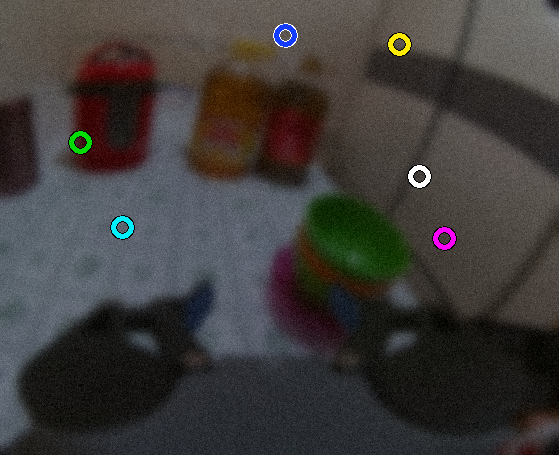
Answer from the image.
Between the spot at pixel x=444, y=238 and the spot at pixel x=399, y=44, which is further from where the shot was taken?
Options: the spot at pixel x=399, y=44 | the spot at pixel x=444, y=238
the spot at pixel x=399, y=44
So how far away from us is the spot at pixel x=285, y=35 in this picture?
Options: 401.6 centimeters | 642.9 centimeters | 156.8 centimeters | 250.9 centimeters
156.8 centimeters
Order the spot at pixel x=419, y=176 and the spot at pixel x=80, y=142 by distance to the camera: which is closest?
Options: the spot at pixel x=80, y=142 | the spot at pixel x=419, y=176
the spot at pixel x=80, y=142
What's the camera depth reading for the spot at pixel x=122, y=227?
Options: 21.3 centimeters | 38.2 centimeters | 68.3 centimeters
38.2 centimeters
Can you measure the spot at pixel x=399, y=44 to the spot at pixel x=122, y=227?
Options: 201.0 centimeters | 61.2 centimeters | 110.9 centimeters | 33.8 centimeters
201.0 centimeters
